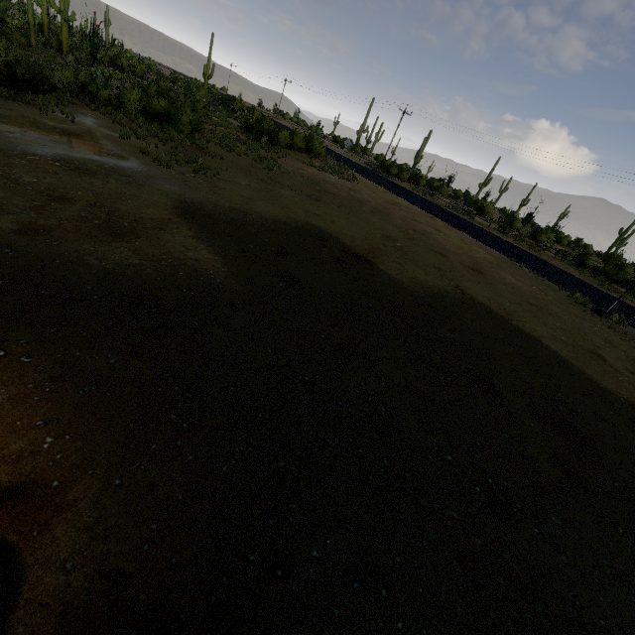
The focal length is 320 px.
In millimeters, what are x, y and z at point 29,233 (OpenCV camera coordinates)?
(-5121, -1489, 5641)

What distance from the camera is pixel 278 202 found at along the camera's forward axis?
1328 centimetres

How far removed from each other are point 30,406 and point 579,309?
19.5 m

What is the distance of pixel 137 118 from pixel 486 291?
20920 millimetres

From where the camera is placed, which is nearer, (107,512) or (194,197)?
(107,512)

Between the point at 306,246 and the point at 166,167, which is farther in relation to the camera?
the point at 166,167

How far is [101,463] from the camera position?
2.89 m

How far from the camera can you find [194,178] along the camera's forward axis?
1230 cm

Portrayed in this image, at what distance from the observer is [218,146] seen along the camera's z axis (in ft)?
65.4

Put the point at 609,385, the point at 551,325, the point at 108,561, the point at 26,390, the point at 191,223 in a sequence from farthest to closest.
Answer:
the point at 551,325
the point at 609,385
the point at 191,223
the point at 26,390
the point at 108,561

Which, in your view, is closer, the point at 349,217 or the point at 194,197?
the point at 194,197

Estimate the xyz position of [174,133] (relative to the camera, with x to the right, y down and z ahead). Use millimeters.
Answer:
(-7310, -9384, 16188)

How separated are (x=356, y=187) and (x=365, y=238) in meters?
13.2

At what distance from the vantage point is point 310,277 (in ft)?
26.4

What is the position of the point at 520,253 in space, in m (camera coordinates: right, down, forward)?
(15.26, -4.81, 23.88)

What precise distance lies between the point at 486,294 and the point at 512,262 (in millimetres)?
9423

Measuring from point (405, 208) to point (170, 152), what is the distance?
1597 cm

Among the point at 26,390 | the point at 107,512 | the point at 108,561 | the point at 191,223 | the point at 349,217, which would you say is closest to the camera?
the point at 108,561

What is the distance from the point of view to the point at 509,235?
32844 millimetres

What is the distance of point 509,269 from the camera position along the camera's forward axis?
57.7ft

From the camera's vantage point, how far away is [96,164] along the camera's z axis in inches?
382

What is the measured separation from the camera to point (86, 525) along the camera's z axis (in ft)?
8.14

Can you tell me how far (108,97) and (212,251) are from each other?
717 inches
